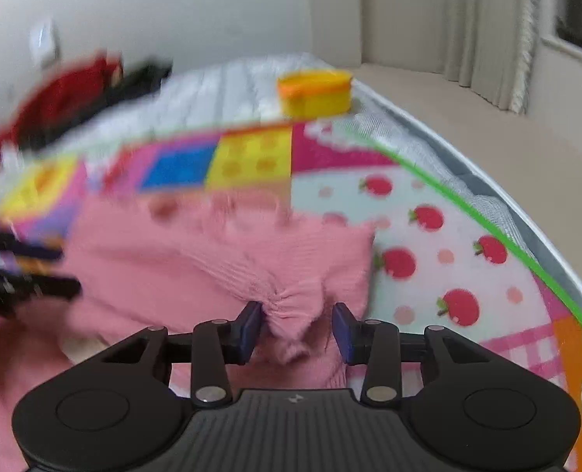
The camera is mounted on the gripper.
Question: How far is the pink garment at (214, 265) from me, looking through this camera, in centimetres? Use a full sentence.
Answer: The pink garment at (214, 265) is at a depth of 15.9 cm.

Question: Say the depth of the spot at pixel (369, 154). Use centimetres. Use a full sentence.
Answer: From where the picture was taken, the spot at pixel (369, 154) is about 30.9 cm away.

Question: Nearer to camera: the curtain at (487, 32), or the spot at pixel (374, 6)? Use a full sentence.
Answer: The curtain at (487, 32) and the spot at pixel (374, 6) differ in depth, and the closer of them is the curtain at (487, 32).

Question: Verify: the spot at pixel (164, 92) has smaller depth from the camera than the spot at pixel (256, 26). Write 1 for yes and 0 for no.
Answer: 1

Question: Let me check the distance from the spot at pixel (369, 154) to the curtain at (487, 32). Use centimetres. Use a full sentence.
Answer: The actual distance between the spot at pixel (369, 154) and the curtain at (487, 32) is close to 134.3 cm.

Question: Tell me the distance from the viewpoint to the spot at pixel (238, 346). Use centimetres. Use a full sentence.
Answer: The estimated depth of the spot at pixel (238, 346) from the camera is 8.6 cm.

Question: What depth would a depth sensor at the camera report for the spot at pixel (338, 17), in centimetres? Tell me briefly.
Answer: The spot at pixel (338, 17) sits 106.3 cm from the camera.

